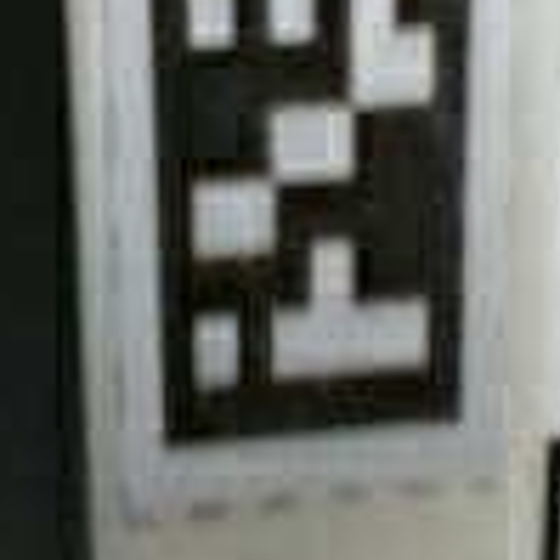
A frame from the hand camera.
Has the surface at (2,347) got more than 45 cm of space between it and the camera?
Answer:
No.
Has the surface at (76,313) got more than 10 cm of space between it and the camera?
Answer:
Yes.
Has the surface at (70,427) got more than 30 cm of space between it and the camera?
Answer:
No.
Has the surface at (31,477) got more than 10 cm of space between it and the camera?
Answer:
Yes.
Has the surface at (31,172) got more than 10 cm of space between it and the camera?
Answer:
Yes.
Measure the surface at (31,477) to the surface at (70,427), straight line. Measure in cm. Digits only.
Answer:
1.2
